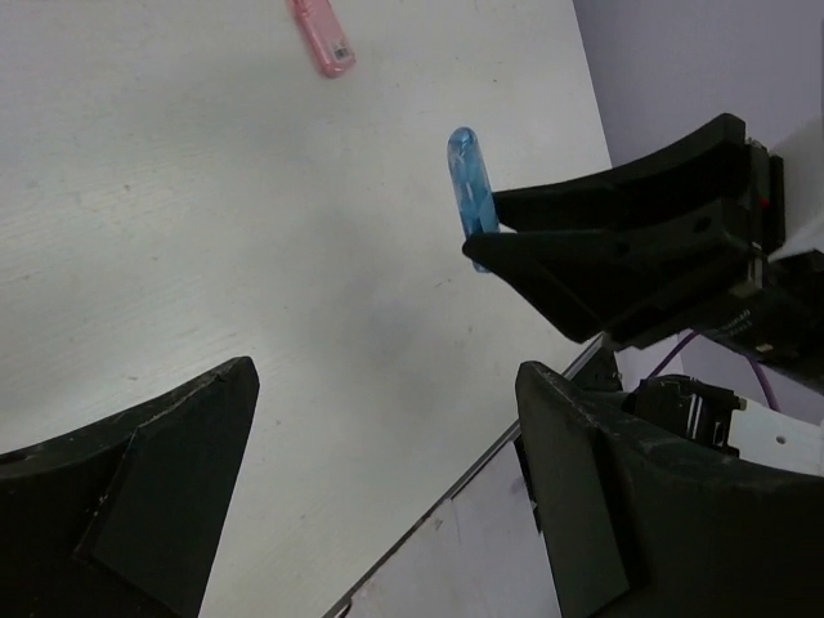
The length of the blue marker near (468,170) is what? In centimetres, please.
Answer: About 5.4 centimetres
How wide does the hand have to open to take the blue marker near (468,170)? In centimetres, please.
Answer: About 1.7 centimetres
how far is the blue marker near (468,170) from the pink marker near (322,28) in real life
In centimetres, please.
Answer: About 16.8 centimetres
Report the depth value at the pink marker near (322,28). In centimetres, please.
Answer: About 33.0 centimetres
